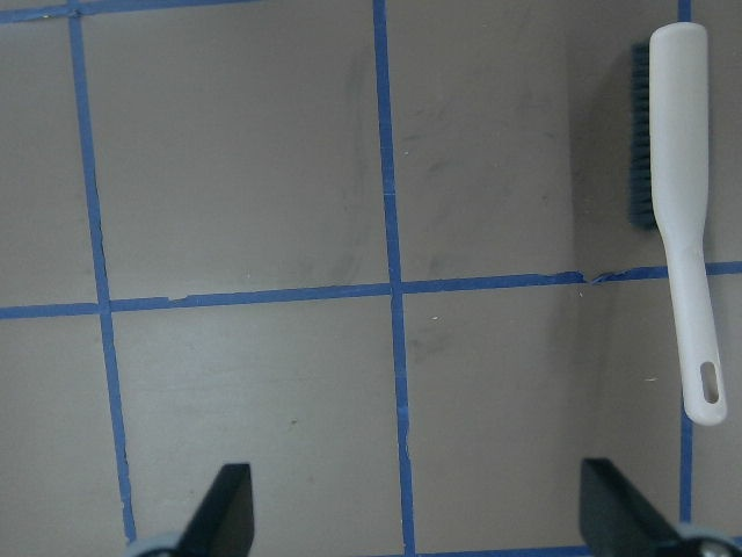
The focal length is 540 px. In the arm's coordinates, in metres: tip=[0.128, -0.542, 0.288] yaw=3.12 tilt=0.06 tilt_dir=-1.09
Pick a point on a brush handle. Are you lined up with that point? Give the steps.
Brush handle: pixel (678, 45)
Going straight down, the gripper lands at: (400, 335)
Error right in the image ≈ 0.195 m
Error up in the image ≈ 0.208 m
Image right, in the arm's axes = (cos(yaw), sin(yaw)) = (cos(3.12), sin(3.12)) = (-1.000, 0.022)
Image up, in the arm's axes = (-sin(yaw), cos(yaw)) = (-0.022, -1.000)
Move = error right × image right + error up × image up = 0.195 × (-1.000, 0.022) + 0.208 × (-0.022, -1.000) = (-0.200, -0.204) m
Goal = tip + move = (0.128, -0.542) + (-0.200, -0.204) = (-0.072, -0.746) m
Distance to move = √((-0.200)² + (-0.204)²) = 0.286 m
Lined up (within 0.02 m)? 0.286 ≥ 0.02, so no
